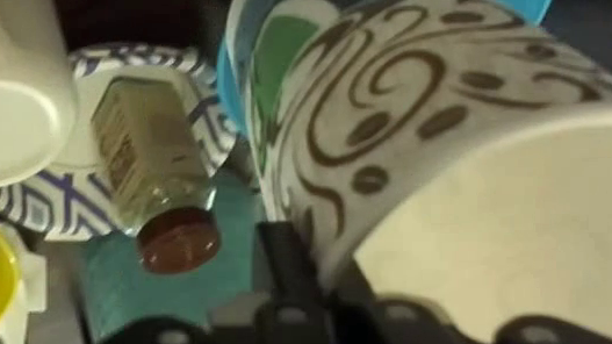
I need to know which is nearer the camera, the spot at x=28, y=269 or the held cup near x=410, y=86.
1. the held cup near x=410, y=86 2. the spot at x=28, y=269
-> 1
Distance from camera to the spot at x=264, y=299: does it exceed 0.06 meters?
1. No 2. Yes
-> 2
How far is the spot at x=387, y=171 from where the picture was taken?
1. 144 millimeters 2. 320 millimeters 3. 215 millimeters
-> 1
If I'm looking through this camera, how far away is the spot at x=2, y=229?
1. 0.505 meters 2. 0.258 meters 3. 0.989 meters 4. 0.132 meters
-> 1
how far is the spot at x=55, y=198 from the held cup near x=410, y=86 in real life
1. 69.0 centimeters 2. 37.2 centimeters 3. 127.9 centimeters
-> 2
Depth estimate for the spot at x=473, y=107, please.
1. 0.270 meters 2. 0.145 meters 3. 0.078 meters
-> 2
